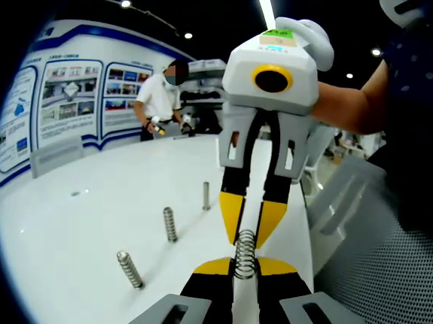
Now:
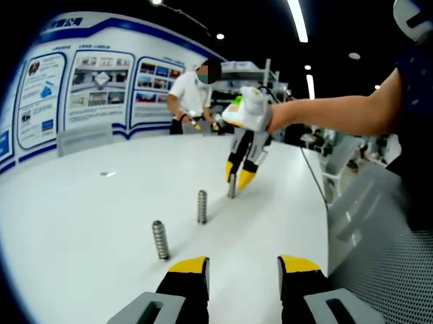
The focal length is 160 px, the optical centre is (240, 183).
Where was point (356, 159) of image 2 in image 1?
[331, 147]
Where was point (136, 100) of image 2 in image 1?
[106, 108]
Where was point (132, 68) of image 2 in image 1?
[101, 76]
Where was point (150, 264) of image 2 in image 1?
[127, 293]
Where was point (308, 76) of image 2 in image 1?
hidden
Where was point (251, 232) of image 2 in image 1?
[227, 245]
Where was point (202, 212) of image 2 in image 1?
[171, 230]
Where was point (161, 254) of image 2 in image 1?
[134, 283]
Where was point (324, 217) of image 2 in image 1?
[305, 216]
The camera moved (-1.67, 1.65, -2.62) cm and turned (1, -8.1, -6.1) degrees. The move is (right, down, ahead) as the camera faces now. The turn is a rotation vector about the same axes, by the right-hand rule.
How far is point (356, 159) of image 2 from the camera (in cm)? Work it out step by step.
Match in image 1: (331, 147)
Lens distortion: too large to triangulate
Depth ≈ 438.0 cm
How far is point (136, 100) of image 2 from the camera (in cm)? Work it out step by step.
Match in image 1: (106, 108)
Lens distortion: too large to triangulate
Depth ≈ 165.6 cm
